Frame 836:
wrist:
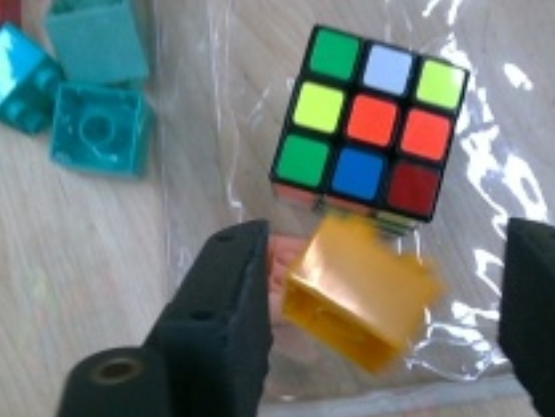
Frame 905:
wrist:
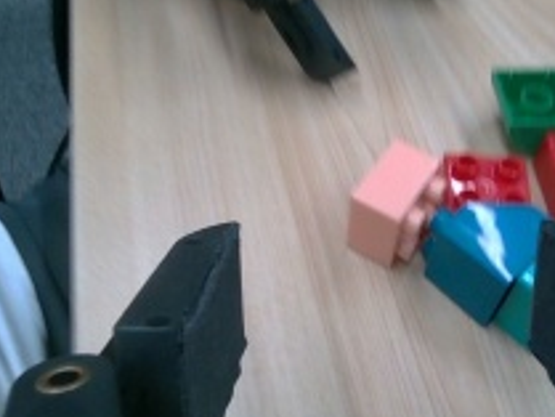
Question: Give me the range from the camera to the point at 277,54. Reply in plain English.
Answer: Along the camera's viewing axis, the point at 277,54 is 281mm out.

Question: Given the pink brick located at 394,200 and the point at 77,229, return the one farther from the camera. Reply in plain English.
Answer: Checking the pink brick located at 394,200 against the point at 77,229, the farther from the camera turns out to be the point at 77,229.

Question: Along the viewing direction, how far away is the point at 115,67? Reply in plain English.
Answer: The camera sees the point at 115,67 at a depth of 280mm.

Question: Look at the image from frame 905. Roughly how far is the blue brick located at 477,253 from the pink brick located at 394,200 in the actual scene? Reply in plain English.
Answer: The segment joining the blue brick located at 477,253 and the pink brick located at 394,200 has a length of 32mm.

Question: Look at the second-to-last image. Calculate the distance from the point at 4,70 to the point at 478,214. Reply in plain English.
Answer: The distance of the point at 4,70 from the point at 478,214 is about 197mm.

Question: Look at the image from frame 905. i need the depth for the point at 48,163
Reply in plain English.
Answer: The picture puts the point at 48,163 at a depth of 1064mm.

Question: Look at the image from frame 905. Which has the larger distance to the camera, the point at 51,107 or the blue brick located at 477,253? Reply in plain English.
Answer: Seen from the camera, of the point at 51,107 and the blue brick located at 477,253 the further one is the point at 51,107.

